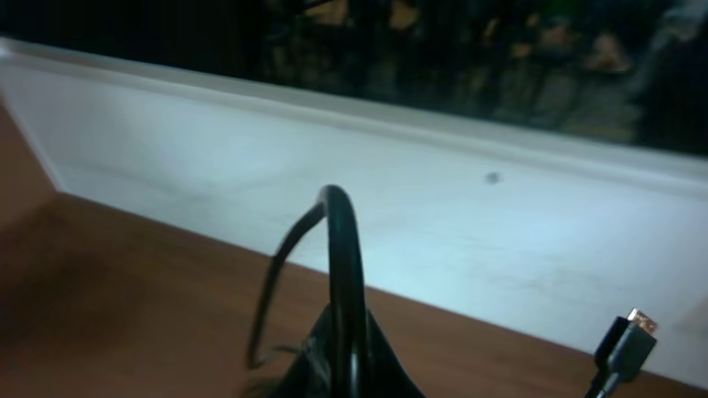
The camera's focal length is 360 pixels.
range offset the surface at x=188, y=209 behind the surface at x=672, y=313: 27.6 cm
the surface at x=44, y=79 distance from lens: 73.8 cm
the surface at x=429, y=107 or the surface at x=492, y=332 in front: the surface at x=429, y=107
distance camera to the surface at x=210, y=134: 66.8 cm
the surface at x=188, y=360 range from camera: 62.8 cm
